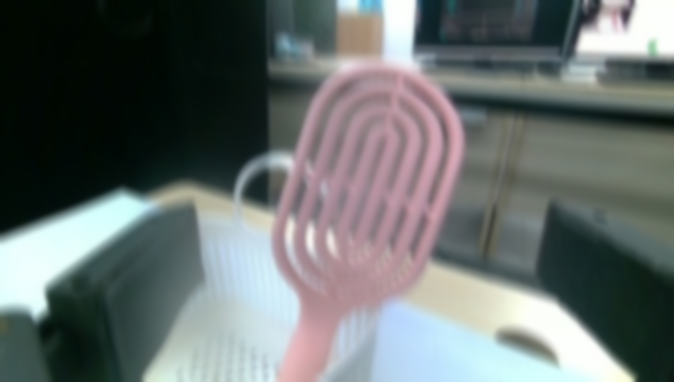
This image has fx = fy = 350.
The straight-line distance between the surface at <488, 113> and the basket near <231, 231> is 1.184 m.
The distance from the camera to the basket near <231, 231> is 0.243 m.
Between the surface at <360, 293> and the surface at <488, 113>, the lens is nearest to the surface at <360, 293>.
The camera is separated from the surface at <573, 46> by 1.280 m.
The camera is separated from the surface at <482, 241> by 1.422 m.
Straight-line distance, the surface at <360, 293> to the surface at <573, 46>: 1.529 m.
